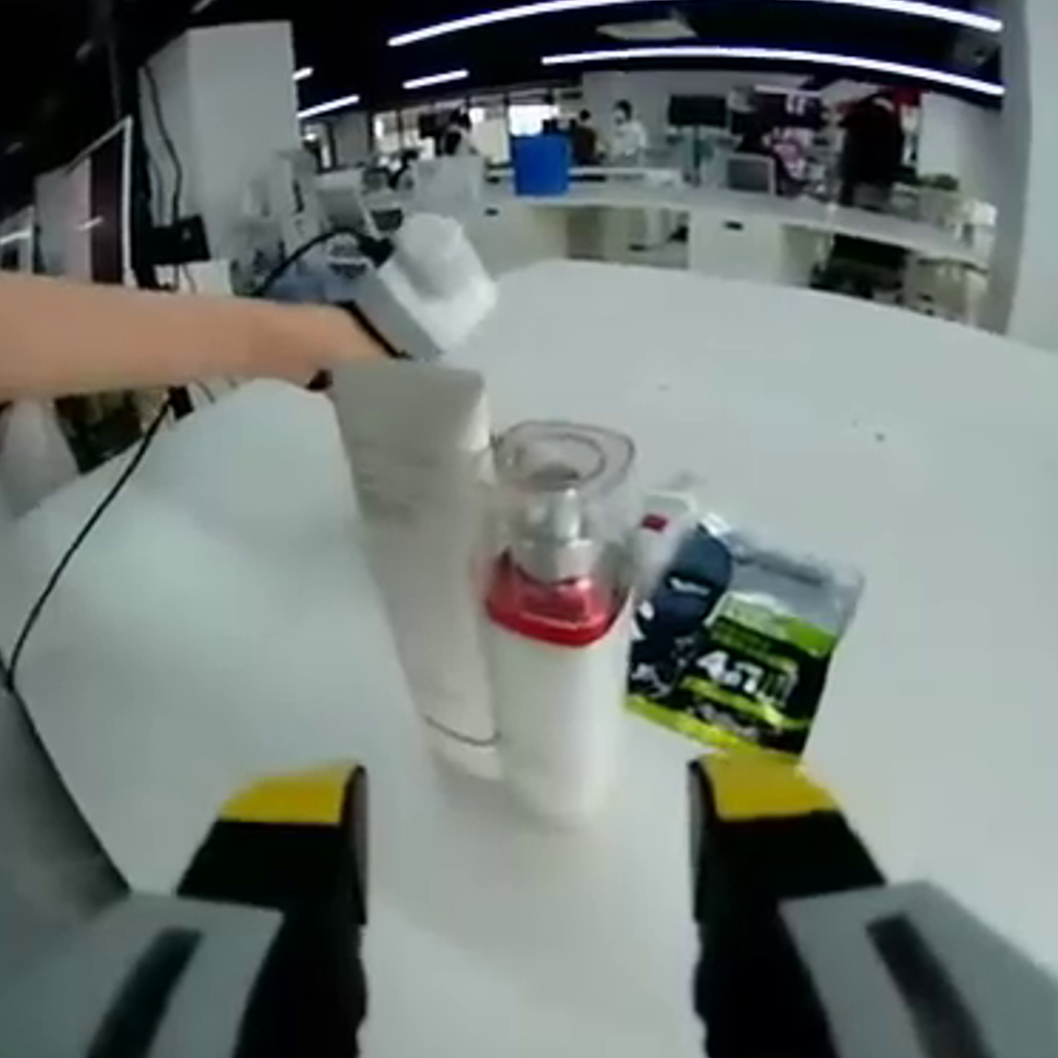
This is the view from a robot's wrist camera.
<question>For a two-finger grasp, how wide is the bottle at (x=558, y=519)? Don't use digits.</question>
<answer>four centimetres</answer>
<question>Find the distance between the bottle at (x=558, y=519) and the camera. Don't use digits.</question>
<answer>fifteen centimetres</answer>
